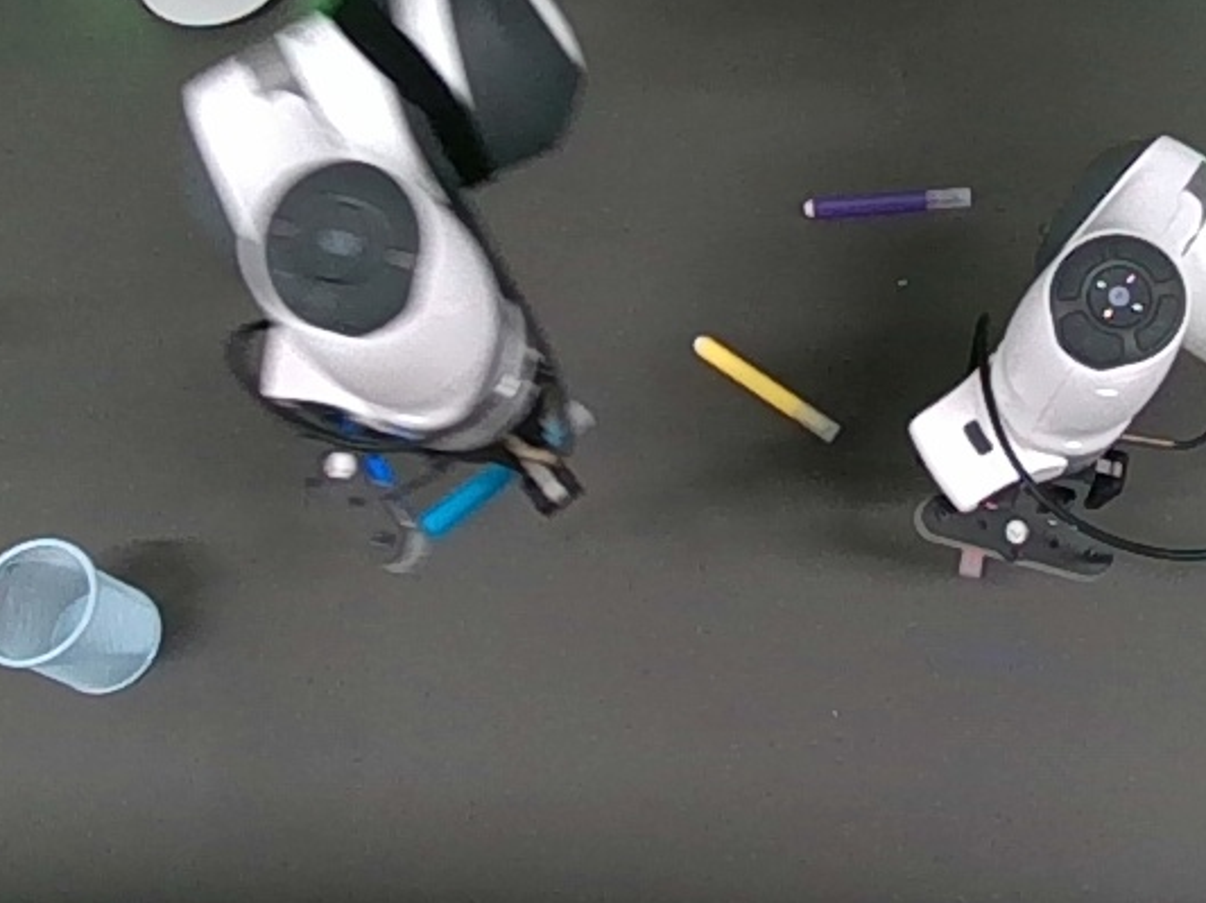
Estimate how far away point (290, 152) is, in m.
0.584
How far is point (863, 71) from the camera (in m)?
1.211
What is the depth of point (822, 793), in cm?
102.3
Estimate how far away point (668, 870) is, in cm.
100.8
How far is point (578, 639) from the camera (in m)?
1.069
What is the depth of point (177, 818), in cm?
102.9
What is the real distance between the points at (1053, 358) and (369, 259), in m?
0.349
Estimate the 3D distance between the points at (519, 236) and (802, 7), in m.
0.307
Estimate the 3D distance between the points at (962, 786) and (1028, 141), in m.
0.518
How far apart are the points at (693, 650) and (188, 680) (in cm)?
36.4
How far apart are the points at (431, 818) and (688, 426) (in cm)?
33.8
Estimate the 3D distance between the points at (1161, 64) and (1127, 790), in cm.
59.1
